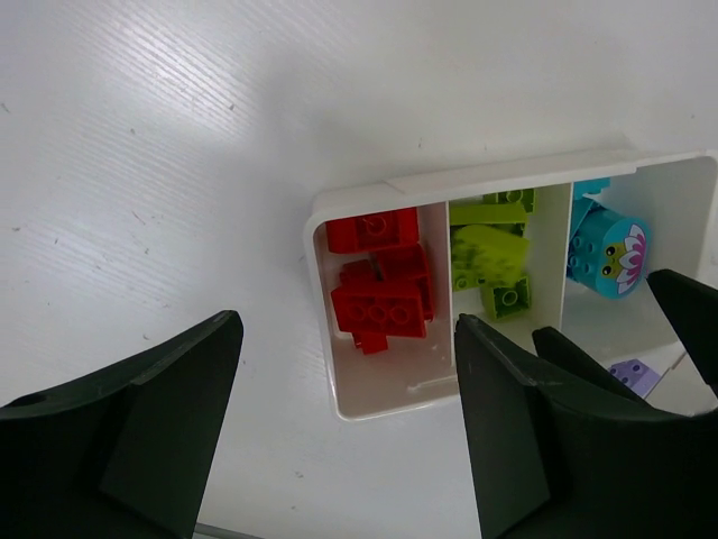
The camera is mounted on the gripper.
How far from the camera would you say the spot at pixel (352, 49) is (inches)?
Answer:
11.4
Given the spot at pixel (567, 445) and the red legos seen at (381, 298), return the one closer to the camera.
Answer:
spot at pixel (567, 445)
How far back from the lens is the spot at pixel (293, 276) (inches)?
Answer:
13.3
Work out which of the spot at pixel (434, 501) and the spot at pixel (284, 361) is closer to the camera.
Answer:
spot at pixel (284, 361)
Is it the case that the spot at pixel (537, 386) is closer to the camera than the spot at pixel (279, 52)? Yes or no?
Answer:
yes
